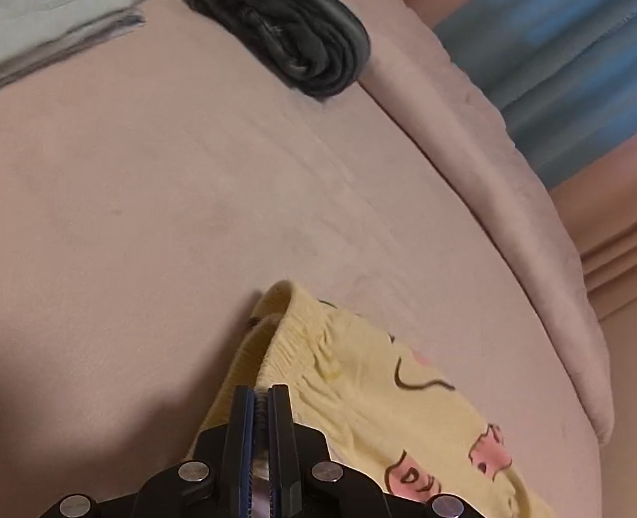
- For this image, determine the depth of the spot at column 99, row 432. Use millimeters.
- 127 mm
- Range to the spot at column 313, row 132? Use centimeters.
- 39.1 cm
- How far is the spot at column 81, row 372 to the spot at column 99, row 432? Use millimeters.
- 27 mm
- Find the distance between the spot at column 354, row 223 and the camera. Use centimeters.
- 34.9 cm
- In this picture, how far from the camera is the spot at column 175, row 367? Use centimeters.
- 16.7 cm
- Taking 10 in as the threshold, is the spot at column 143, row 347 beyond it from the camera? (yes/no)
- no
